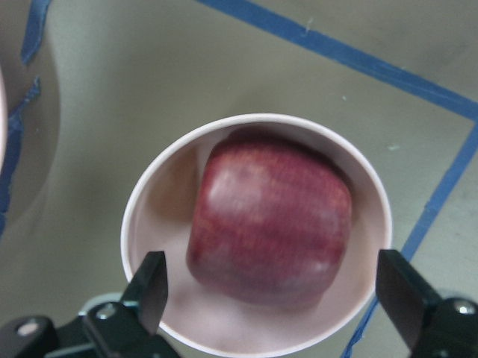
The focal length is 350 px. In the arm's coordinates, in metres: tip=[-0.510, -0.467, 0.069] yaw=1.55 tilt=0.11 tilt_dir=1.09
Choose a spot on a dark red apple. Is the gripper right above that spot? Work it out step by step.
Dark red apple: at (271, 229)
Going straight down, the gripper lands at: (270, 262)
Offset right in the picture ≈ -0.002 m
Offset up in the picture ≈ 0.023 m
Picture right, in the arm's axes = (cos(yaw), sin(yaw)) = (cos(1.55), sin(1.55)) = (0.021, 1.000)
Picture up, in the arm's axes = (-sin(yaw), cos(yaw)) = (-1.000, 0.021)
Move = offset right × picture right + offset up × picture up = -0.002 × (0.021, 1.000) + 0.023 × (-1.000, 0.021) = (-0.023, -0.002) m
Target = tip + move = (-0.510, -0.467) + (-0.023, -0.002) = (-0.533, -0.469) m
Distance to move = √((-0.023)² + (-0.002)²) = 0.023 m
Lined up (within 0.02 m)? 0.023 ≥ 0.02, so no
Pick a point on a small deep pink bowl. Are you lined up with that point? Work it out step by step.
Small deep pink bowl: at (221, 326)
Going straight down, the gripper lands at: (270, 262)
Offset right in the picture ≈ -0.024 m
Offset up in the picture ≈ -0.043 m
Picture right, in the arm's axes = (cos(yaw), sin(yaw)) = (cos(1.55), sin(1.55)) = (0.021, 1.000)
Picture up, in the arm's axes = (-sin(yaw), cos(yaw)) = (-1.000, 0.021)
Move = offset right × picture right + offset up × picture up = -0.024 × (0.021, 1.000) + (-0.043) × (-1.000, 0.021) = (0.042, -0.025) m
Target = tip + move = (-0.510, -0.467) + (0.042, -0.025) = (-0.468, -0.492) m
Distance to move = √(0.042² + (-0.025)²) = 0.049 m
Lined up (within 0.02 m)? 0.049 ≥ 0.02, so no
